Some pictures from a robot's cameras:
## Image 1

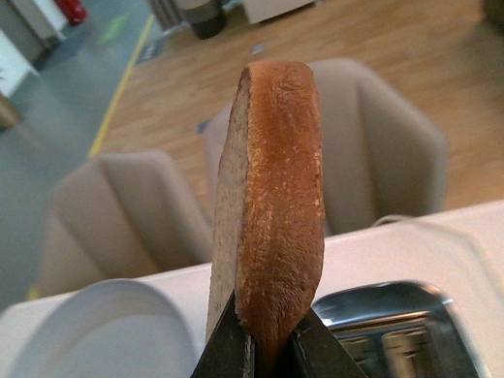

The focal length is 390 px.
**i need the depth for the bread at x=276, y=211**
roughly 81 mm

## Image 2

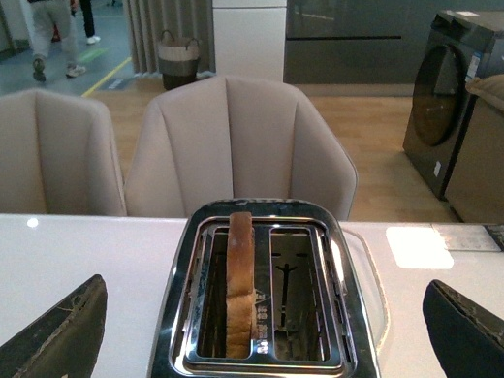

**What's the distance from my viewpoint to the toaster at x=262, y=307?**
roughly 285 mm

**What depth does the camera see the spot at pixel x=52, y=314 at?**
roughly 78 mm

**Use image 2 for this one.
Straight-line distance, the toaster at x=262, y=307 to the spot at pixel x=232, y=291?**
roughly 31 mm

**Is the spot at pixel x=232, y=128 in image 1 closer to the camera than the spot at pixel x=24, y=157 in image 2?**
yes

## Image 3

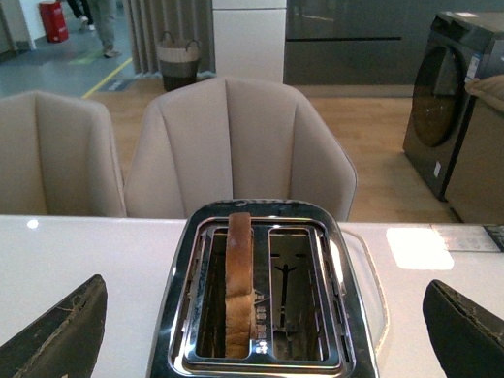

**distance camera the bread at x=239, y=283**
roughly 278 mm

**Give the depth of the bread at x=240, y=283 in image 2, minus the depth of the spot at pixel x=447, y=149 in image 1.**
-507 mm

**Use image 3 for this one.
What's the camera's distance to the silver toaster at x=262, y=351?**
roughly 251 mm

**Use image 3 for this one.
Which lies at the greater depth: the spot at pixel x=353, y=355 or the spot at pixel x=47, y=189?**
the spot at pixel x=47, y=189

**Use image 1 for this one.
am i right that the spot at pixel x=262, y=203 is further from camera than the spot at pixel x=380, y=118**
no

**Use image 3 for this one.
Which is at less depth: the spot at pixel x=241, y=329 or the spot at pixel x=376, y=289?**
the spot at pixel x=241, y=329

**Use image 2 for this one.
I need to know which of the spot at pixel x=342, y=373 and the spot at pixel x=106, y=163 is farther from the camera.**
the spot at pixel x=106, y=163

